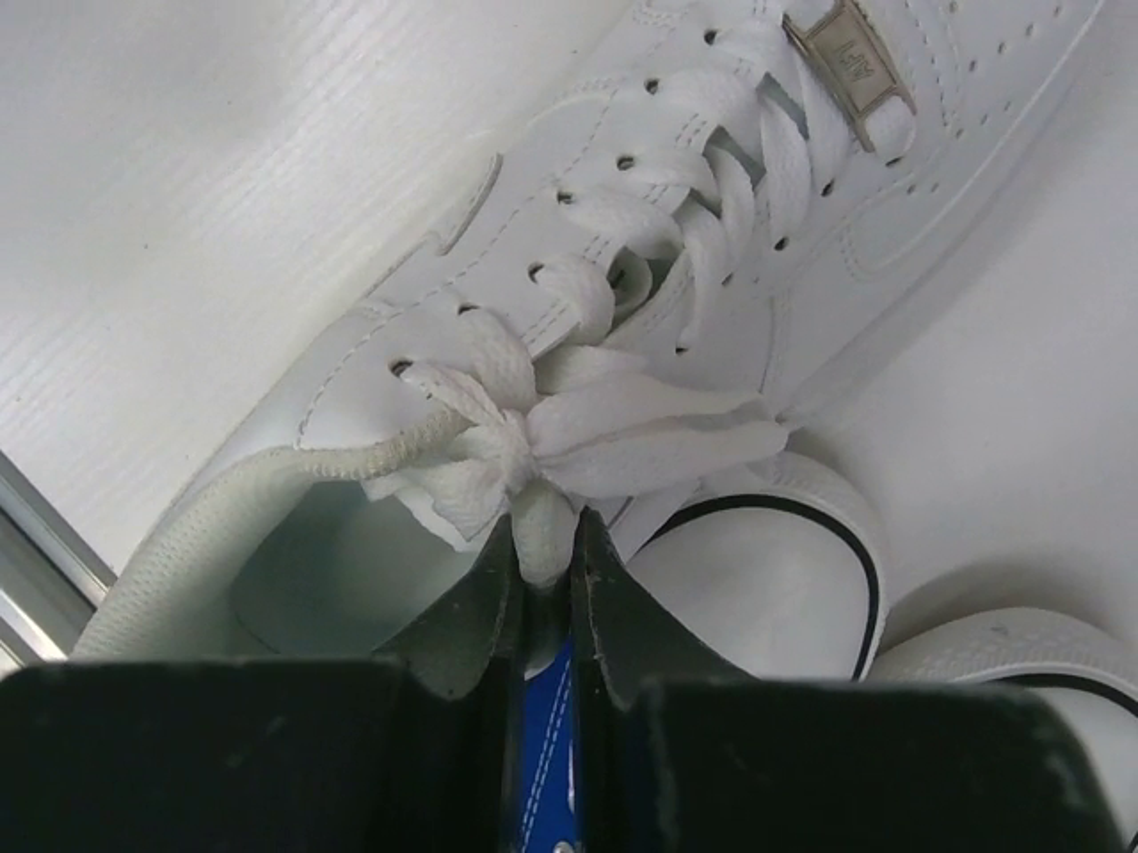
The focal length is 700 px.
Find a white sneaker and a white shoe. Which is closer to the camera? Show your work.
White sneaker: at (694, 226), depth ≈ 11.3 cm
White shoe: at (1049, 653), depth ≈ 18.0 cm
Depths: 11.3 < 18.0
Answer: white sneaker
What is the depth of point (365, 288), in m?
0.210
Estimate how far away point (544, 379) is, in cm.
10.3
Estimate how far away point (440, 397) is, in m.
0.094
